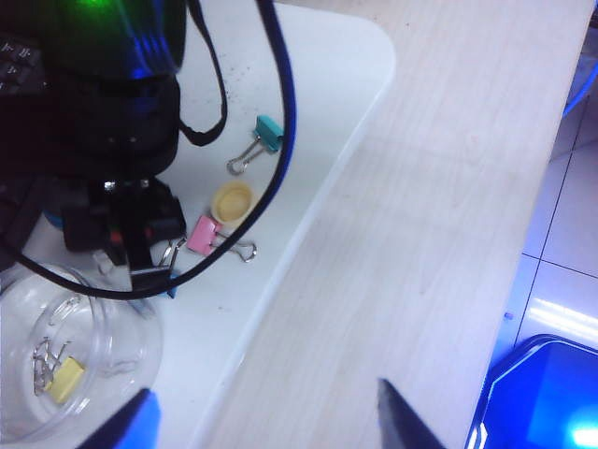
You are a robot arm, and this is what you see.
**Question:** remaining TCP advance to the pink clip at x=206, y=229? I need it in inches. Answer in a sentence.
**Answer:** Along the gripper's pointing direction, the pink clip at x=206, y=229 lies ahead of the fingertips by 7.9 in.

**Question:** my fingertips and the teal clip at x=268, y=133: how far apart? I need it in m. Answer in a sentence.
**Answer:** The separation between the fingertips and the teal clip at x=268, y=133 measures 0.252 m.

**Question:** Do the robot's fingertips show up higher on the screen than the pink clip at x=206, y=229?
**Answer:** No.

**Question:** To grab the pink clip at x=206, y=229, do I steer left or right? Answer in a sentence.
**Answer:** With respect to the fingers, the pink clip at x=206, y=229 is located on the left.

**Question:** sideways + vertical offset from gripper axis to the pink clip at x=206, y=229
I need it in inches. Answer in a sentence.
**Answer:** To center the pink clip at x=206, y=229 on the tool axis, the gripper moves 2.6 in left and 2.8 in down.

